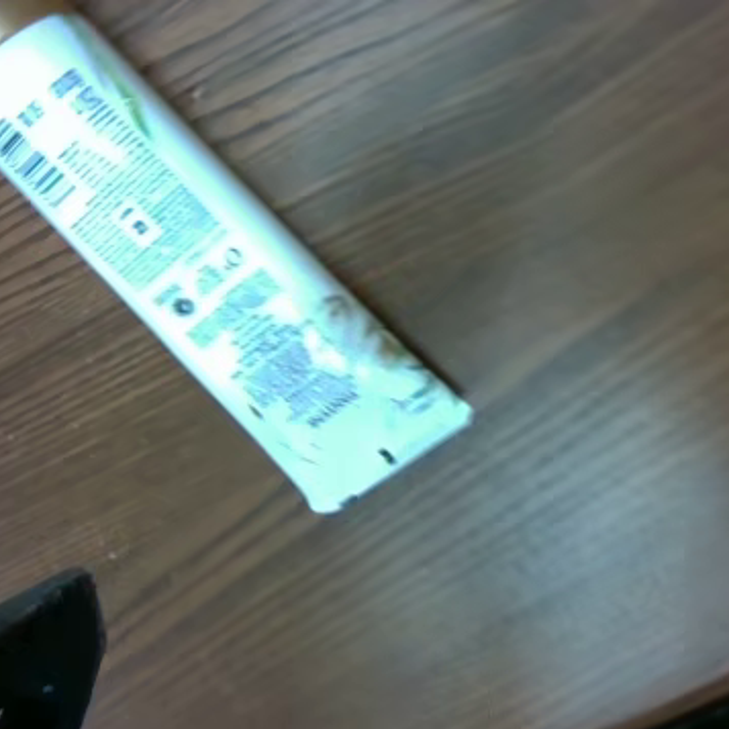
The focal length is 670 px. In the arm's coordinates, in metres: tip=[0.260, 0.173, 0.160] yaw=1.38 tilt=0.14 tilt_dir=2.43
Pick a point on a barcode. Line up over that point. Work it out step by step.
Barcode: pixel (13, 139)
Spot straight below the gripper: (390, 332)
Offset right in the image ≈ -0.109 m
Offset up in the image ≈ 0.067 m
Image right, in the arm's axes = (cos(yaw), sin(yaw)) = (cos(1.38), sin(1.38)) = (0.190, 0.982)
Image up, in the arm's axes = (-sin(yaw), cos(yaw)) = (-0.982, 0.190)
Move = offset right × image right + offset up × image up = -0.109 × (0.190, 0.982) + 0.067 × (-0.982, 0.190) = (-0.087, -0.094) m
New position = tip + move = (0.260, 0.173) + (-0.087, -0.094) = (0.173, 0.079) m
Distance to move = √((-0.087)² + (-0.094)²) = 0.128 m
Lined up before moving (within 0.02 m)? 0.128 ≥ 0.02, so no
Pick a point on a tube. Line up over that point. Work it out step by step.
Tube: pixel (211, 276)
Spot straight below the gripper: (390, 332)
Offset right in the image ≈ -0.058 m
Offset up in the image ≈ 0.025 m
Image right, in the arm's axes = (cos(yaw), sin(yaw)) = (cos(1.38), sin(1.38)) = (0.190, 0.982)
Image up, in the arm's axes = (-sin(yaw), cos(yaw)) = (-0.982, 0.190)
Move = offset right × image right + offset up × image up = -0.058 × (0.190, 0.982) + 0.025 × (-0.982, 0.190) = (-0.036, -0.052) m
New position = tip + move = (0.260, 0.173) + (-0.036, -0.052) = (0.224, 0.121) m
Distance to move = √((-0.036)² + (-0.052)²) = 0.063 m
Lined up before moving (within 0.02 m)? 0.063 ≥ 0.02, so no
